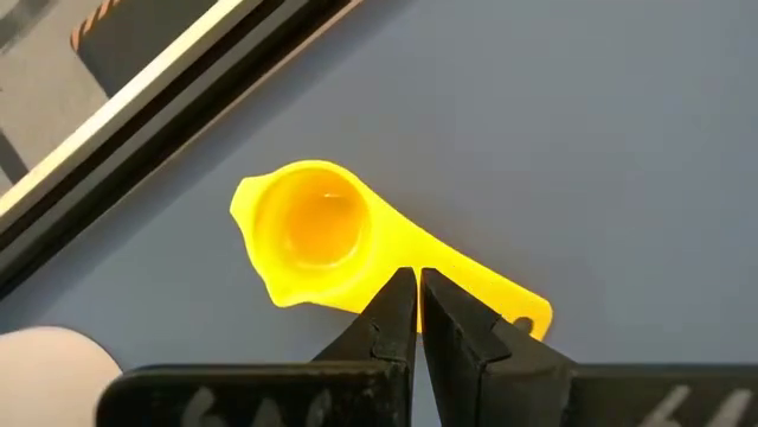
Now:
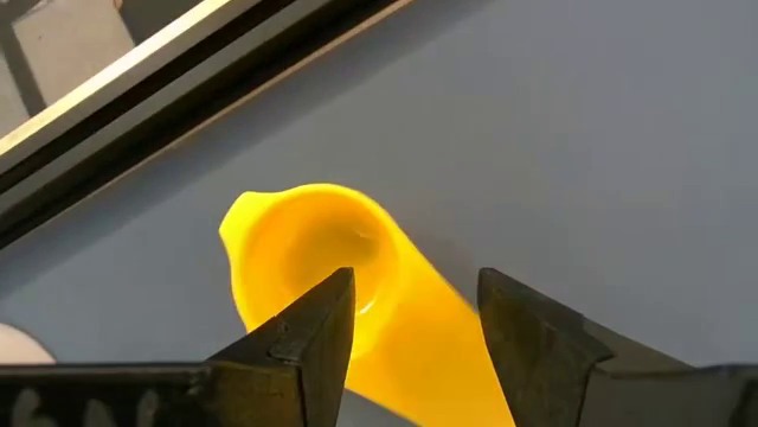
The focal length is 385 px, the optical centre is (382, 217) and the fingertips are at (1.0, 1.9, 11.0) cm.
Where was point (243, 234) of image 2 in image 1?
[249, 210]
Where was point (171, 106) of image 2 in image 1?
[159, 132]
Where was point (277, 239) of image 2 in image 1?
[276, 208]
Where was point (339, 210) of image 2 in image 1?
[317, 178]
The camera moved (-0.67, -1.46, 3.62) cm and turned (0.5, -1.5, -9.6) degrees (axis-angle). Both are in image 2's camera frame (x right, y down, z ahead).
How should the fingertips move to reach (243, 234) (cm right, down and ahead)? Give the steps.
In image 1: (249, 210)
Lens distortion: small
Without the rotation = (249, 210) rotated by (-0.5, 1.5, 9.6) degrees = (263, 192)
Disparity in y = 192 - 234 = -42 px
Pixels from centre = 192 - 217 = -25 px
Depth = (focal length · move down - pixels from centre · move ahead) / disparity = (385 · (-1.46) - (-25) · 3.62) / (-42) = (-562.1 - (-90.5)) / (-42) = -471.6 / (-42) = 11.2 cm
Right of the camera = (x - centre x) · depth / focal length = (243 - 382) · 11.2 / 385 = -4.0 cm
Down from the camera = (y - centre y) · depth / focal length = (234 - 217) · 11.2 / 385 = 0.5 cm
From the fingertips = (right, down, depth) - fingertips = (-4.0, 0.5, 11.2) - (1.0, 1.9, 11.0) = (-5.0, -1.4, 0.2) cm
Between the fingers? no
